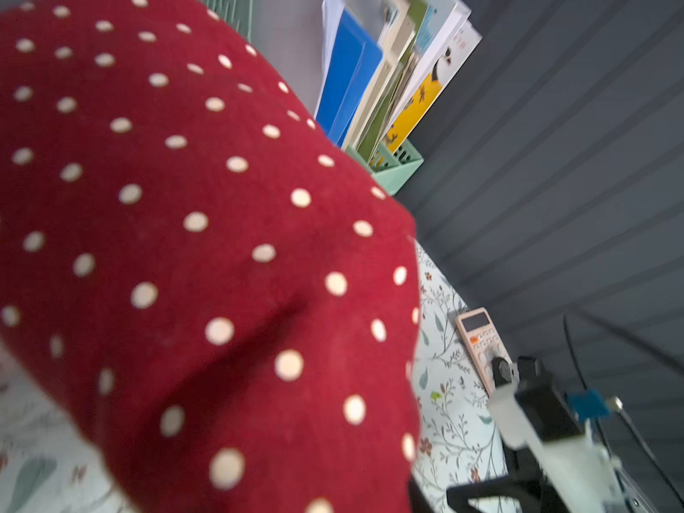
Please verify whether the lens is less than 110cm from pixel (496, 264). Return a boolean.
true
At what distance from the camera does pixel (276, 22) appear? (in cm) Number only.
26.2
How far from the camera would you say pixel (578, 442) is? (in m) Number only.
0.189
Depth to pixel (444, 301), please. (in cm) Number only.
50.9
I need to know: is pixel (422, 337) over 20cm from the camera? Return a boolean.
true
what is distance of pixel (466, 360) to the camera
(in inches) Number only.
18.2
